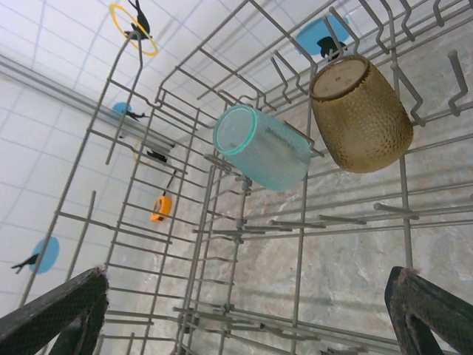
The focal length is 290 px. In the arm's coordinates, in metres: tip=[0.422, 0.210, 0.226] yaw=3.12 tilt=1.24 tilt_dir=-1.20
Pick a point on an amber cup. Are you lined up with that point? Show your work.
Amber cup: pixel (362, 114)
Spot straight below the gripper: (465, 336)
Offset right in the image ≈ 0.019 m (measured parallel to the ground, though from here the point appears left of the landing spot)
Offset up in the image ≈ 0.137 m
Image right, in the arm's axes = (cos(yaw), sin(yaw)) = (cos(3.12), sin(3.12)) = (-1.000, 0.022)
Image up, in the arm's axes = (-sin(yaw), cos(yaw)) = (-0.022, -1.000)
Move = offset right · image right + offset up · image up = 0.019 · (-1.000, 0.022) + 0.137 · (-0.022, -1.000) = (-0.022, -0.137) m
New position = tip + move = (0.422, 0.210) + (-0.022, -0.137) = (0.400, 0.073) m
Distance to move = √((-0.022)² + (-0.137)²) = 0.139 m
Lined up (within 0.02 m)? 0.139 ≥ 0.02, so no
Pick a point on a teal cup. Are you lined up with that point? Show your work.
Teal cup: pixel (262, 149)
Spot straight below the gripper: (465, 336)
Offset right in the image ≈ -0.077 m
Offset up in the image ≈ 0.160 m
Image right, in the arm's axes = (cos(yaw), sin(yaw)) = (cos(3.12), sin(3.12)) = (-1.000, 0.022)
Image up, in the arm's axes = (-sin(yaw), cos(yaw)) = (-0.022, -1.000)
Move = offset right · image right + offset up · image up = -0.077 · (-1.000, 0.022) + 0.160 · (-0.022, -1.000) = (0.073, -0.162) m
New position = tip + move = (0.422, 0.210) + (0.073, -0.162) = (0.495, 0.048) m
Distance to move = √(0.073² + (-0.162)²) = 0.178 m
Lined up (within 0.02 m)? 0.178 ≥ 0.02, so no
